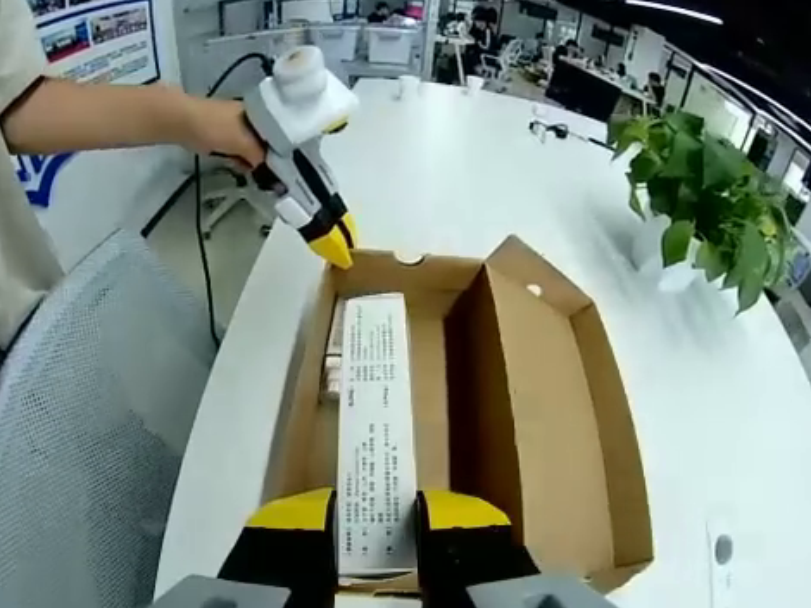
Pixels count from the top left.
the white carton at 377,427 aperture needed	2.6cm
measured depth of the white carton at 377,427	12.4cm
